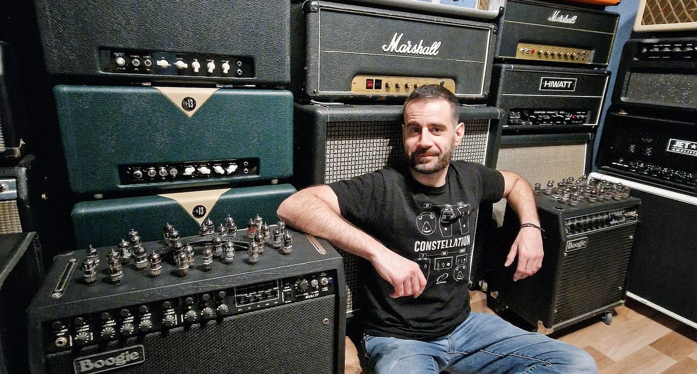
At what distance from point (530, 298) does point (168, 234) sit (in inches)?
55.6

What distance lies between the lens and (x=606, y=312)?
5.81ft

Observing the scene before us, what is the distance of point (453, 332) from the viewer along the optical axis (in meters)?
1.30

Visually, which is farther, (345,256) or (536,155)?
(536,155)

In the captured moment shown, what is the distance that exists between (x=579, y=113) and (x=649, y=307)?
1.00 meters

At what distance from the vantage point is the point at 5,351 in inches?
30.4

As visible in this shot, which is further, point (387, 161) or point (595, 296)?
point (595, 296)

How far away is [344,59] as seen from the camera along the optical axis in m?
1.27

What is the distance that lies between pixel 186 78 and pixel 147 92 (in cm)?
11

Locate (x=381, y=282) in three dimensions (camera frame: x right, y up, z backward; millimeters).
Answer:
(108, -314, -1277)

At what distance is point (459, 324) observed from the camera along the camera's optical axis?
132cm

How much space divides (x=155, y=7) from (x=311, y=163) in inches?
23.5

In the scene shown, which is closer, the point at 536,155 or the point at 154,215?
the point at 154,215

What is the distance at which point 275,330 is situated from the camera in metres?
0.94

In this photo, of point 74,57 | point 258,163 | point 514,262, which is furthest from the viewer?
point 514,262

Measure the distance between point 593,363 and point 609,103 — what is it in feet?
4.67

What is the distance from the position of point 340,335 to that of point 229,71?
79cm

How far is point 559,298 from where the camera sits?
60.6 inches

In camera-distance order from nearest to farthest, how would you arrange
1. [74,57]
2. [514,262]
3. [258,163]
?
[74,57], [258,163], [514,262]

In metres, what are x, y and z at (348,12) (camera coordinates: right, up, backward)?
(0.00, 0.56, -1.24)

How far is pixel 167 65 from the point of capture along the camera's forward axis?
1.03 metres

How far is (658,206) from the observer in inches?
67.1

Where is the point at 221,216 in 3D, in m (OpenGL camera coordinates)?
(-0.38, -0.09, -1.15)
